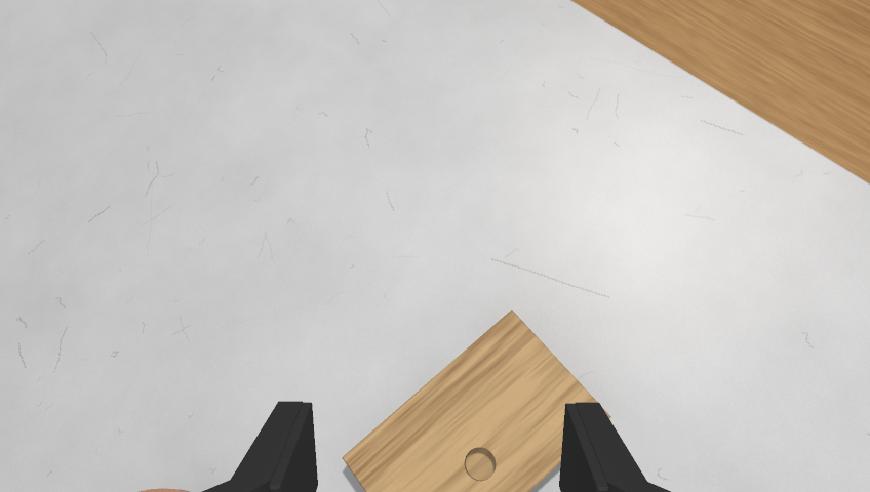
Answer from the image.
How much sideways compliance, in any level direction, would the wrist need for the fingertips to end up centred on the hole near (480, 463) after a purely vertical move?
0.007 m
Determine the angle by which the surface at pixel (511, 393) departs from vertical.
90 deg
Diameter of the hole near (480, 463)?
0.011 m
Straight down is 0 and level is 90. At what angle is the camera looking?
22 deg
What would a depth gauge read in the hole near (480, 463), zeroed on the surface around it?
0.005 m
